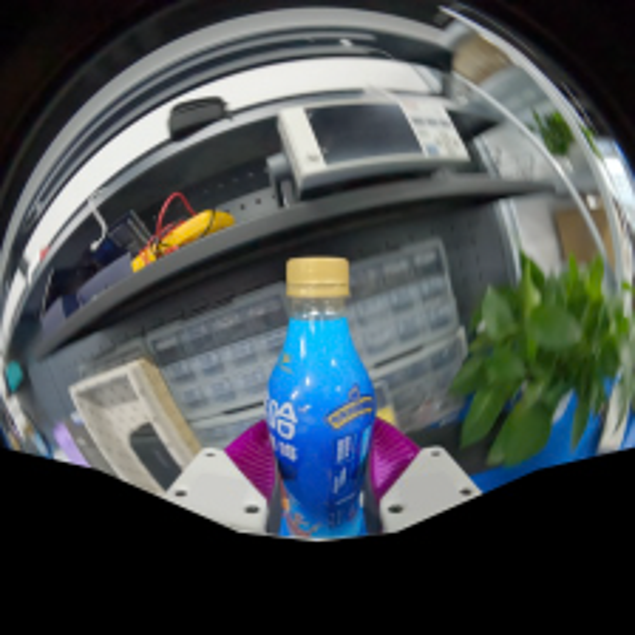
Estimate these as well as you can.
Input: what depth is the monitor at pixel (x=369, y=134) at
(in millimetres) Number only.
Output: 192
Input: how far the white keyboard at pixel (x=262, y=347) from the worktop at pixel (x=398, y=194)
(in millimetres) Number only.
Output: 298
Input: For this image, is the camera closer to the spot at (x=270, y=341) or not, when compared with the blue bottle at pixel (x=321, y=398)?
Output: No.
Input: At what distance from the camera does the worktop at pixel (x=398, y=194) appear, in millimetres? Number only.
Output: 234
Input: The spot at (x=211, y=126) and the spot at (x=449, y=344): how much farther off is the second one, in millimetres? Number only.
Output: 138
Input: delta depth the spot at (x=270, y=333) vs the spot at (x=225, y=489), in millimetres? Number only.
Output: 320
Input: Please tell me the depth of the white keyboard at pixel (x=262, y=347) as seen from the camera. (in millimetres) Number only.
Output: 391
